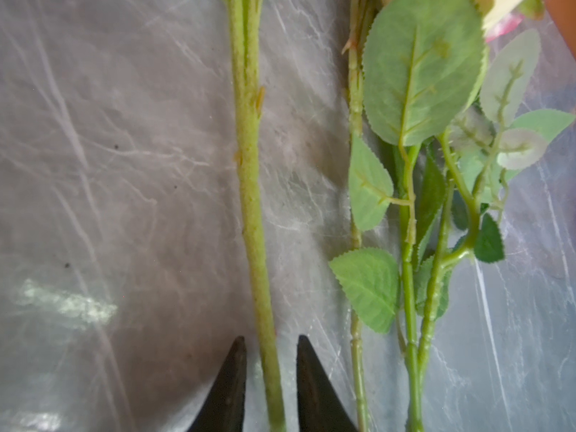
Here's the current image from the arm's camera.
Question: Range to the surface at (67, 162)? Answer in centimeters. No need to be exact. Tell me briefly.
Answer: Measured from the camera, the surface at (67, 162) is 7cm away.

Question: distance from camera to the surface at (117, 160)? Answer in centimeters. No need to be exact. Answer in a sentence.
Answer: Seen from the camera, the surface at (117, 160) lies at a depth of 8cm.

Question: In this photo, does the surface at (241, 331) lie less than 20cm from the point the shot was taken from? Yes or no?
Answer: Yes

Question: I'm trying to figure out if the surface at (13, 307) or the surface at (352, 401) is closer to the camera. Which? Answer in a sentence.
Answer: Looking at the surface at (13, 307) and the surface at (352, 401), the camera sits closer to the surface at (13, 307).

Question: How long would a straight line from the surface at (69, 126) to the surface at (352, 401) be? Answer in centimeters. No need to be exact. Answer in a sentence.
Answer: Between the surface at (69, 126) and the surface at (352, 401), the distance is 16cm.

Question: Camera distance of the surface at (69, 126)? Answer in centimeters. No need to be exact. Tell me briefly.
Answer: The scene depth at the surface at (69, 126) is 7cm.

Question: Give me the depth of the surface at (398, 151). Answer in centimeters. No need to be exact. Answer in a sentence.
Answer: Along the camera's viewing axis, the surface at (398, 151) is 12cm out.

Question: Estimate how far the surface at (13, 307) lies from the surface at (117, 160) in the physical scene. Answer in centimeters. No need to be exact. Answer in a sentence.
Answer: The distance of the surface at (117, 160) from the surface at (13, 307) is about 5cm.

